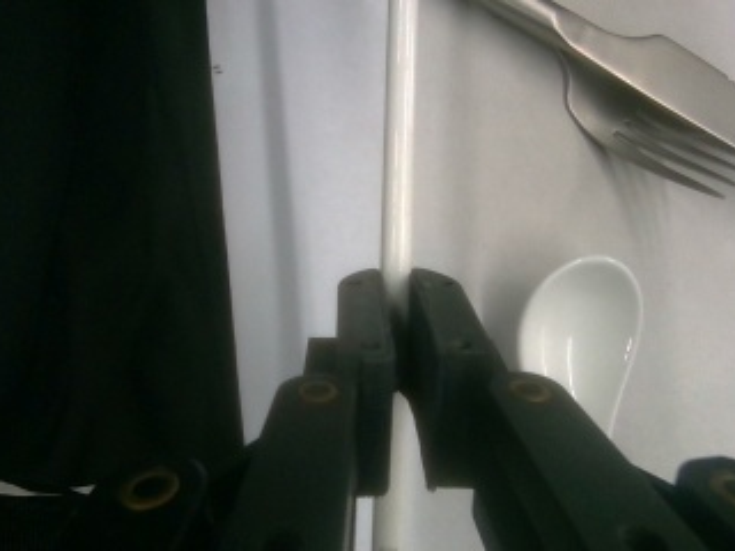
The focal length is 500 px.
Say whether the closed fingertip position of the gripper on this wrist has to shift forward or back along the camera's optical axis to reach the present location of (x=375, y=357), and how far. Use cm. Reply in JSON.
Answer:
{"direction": "back", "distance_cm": 4.1}

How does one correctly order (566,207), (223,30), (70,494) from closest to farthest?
(223,30) → (566,207) → (70,494)

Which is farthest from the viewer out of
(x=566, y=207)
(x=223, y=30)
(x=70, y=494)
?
(x=70, y=494)

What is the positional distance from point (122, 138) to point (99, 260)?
0.046m

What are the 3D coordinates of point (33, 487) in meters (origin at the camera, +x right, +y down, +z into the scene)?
(-0.134, 0.085, 0.193)

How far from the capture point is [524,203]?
173 millimetres

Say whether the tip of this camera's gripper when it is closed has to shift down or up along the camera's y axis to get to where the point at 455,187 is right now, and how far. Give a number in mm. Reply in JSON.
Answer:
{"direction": "up", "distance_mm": 36}

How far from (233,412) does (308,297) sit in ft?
0.145

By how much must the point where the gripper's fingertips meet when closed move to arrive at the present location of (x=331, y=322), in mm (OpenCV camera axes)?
(-17, 9, 49)

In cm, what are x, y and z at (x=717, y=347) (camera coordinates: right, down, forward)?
(12.9, 2.7, 18.6)

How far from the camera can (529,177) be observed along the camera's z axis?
0.569 feet

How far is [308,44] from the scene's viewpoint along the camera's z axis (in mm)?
160

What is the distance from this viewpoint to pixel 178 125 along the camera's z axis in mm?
177

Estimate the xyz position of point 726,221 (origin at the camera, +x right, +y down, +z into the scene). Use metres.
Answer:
(0.132, -0.020, 0.187)

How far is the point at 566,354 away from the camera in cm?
16.2

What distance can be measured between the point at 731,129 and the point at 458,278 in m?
0.100

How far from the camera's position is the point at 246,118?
0.513ft

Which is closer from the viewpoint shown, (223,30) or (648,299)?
(223,30)

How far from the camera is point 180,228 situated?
0.190m

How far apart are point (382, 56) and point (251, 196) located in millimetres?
63

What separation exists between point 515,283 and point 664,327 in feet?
0.195

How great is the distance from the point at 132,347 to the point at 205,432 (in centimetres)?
4.4

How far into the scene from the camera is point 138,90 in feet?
0.580

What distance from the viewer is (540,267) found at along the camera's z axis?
17.4 centimetres

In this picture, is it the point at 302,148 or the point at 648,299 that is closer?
the point at 302,148

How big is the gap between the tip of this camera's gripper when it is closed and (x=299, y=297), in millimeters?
54
